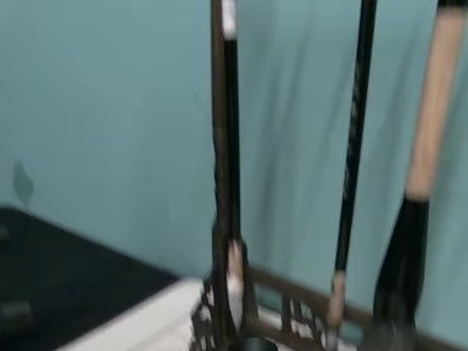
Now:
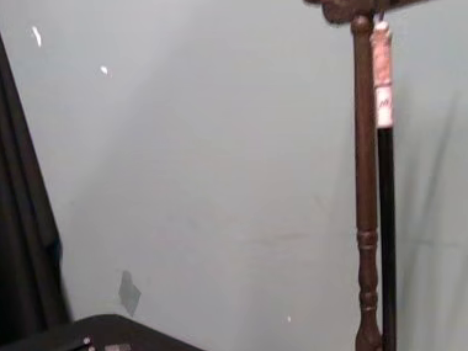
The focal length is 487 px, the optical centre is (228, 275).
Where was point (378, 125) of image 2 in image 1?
[224, 37]
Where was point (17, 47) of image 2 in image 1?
out of view
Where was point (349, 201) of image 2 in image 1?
hidden
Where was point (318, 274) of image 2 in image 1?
[196, 168]
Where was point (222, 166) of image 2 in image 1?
[107, 55]
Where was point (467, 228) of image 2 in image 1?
[317, 132]
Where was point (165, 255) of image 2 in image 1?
[55, 144]
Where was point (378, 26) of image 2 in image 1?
out of view
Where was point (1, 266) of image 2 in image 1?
out of view
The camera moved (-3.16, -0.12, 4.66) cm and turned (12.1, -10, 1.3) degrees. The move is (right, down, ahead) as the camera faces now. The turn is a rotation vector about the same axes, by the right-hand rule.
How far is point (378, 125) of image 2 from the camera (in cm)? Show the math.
Same point in image 1: (224, 37)
Lens distortion: small
With the camera's turn undone = (224, 37) rotated by (-12.1, 10, -1.3) degrees = (303, 151)
Parallax in x = 303 - 378 = -75 px
Pixels from centre = 303 - 228 = 75 px
Depth = (focal length × move right - pixels from centre × move ahead) / parallax = (487 × (-3.16) - 75 × 4.66) / (-75) = (-1538.92 - 349.5) / (-75) = -1888.42 / (-75) = 25.2 cm
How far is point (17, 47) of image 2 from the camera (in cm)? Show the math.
Same point in image 1: out of view, so can't triangulate
Depth by eye ≈ 78.4 cm
